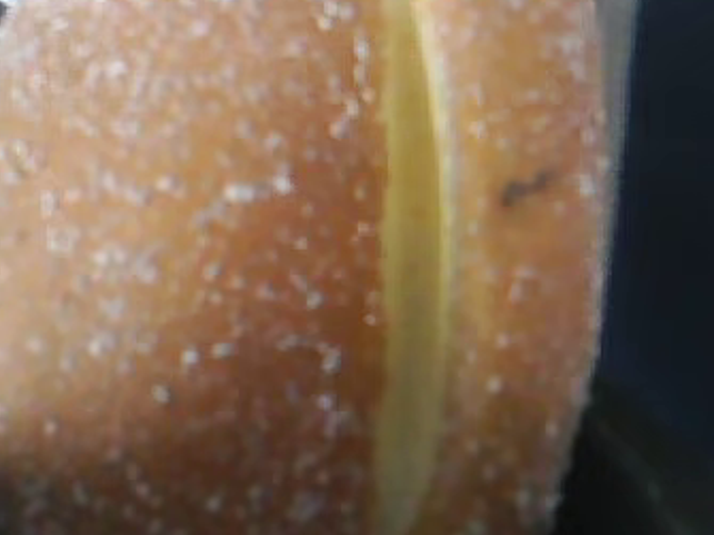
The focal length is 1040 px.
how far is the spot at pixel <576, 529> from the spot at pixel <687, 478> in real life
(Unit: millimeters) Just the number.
13
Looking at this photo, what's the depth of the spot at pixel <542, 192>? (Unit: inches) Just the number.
3.1
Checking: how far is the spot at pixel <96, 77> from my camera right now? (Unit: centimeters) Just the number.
7.8
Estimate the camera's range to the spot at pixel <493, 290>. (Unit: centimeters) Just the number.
7.9
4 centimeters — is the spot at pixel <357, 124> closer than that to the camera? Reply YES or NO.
NO.
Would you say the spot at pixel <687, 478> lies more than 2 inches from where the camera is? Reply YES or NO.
YES.
